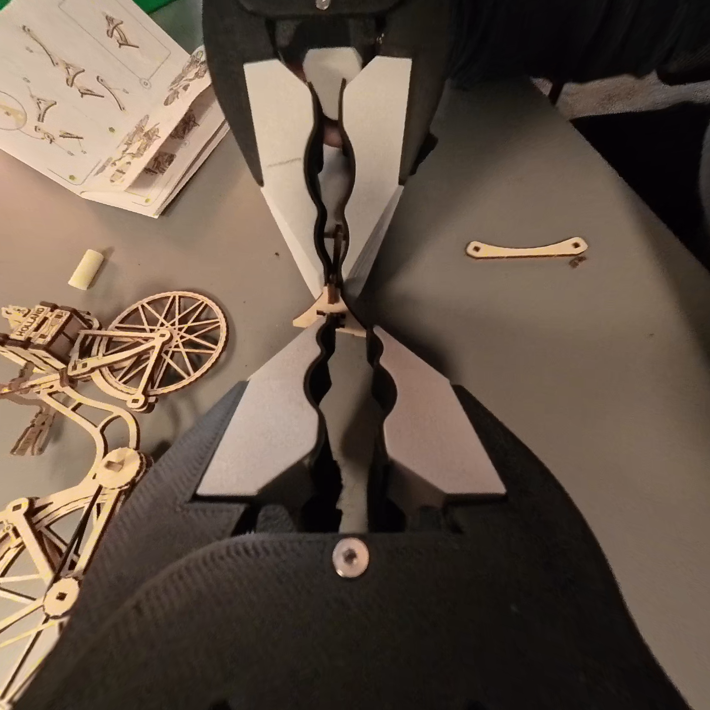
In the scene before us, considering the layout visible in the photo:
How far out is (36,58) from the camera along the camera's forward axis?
0.215 m

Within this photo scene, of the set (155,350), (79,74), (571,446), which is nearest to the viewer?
(571,446)

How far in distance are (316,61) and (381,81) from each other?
0.037 m

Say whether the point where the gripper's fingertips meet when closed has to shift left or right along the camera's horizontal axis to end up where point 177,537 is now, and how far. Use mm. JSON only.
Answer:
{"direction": "left", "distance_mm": 34}

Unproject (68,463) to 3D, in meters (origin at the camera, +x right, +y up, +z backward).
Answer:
(-0.158, -0.060, -0.164)

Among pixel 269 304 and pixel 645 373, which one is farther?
pixel 269 304

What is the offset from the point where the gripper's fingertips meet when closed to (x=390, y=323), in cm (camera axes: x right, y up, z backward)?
(1.9, 0.2, -0.7)

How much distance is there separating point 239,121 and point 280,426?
121 mm

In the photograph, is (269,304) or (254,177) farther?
(269,304)

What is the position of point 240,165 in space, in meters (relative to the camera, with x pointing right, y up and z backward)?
(-0.083, 0.138, -0.217)

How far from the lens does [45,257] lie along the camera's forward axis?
0.221 m

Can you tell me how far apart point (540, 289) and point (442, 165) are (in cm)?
10.0

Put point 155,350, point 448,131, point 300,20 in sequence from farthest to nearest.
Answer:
point 448,131, point 155,350, point 300,20

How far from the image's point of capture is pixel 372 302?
0.164m

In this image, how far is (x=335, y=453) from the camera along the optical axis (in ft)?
0.467

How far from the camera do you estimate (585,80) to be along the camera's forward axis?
0.207 metres

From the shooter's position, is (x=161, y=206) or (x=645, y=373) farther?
(x=161, y=206)

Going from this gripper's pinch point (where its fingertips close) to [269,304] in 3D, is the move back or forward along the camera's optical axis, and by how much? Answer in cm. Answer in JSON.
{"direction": "forward", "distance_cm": 2.3}

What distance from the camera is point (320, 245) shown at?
139 mm

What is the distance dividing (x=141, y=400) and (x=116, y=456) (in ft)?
0.091

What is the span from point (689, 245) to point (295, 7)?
210 millimetres

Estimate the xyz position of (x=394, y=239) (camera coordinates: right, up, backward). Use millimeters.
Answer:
(23, 68, -175)

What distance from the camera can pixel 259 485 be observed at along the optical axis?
6.5cm

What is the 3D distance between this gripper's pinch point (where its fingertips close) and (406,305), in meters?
0.031

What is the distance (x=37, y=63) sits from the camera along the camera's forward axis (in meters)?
0.216

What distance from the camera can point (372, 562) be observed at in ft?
0.165

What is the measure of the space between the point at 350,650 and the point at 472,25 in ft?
0.879
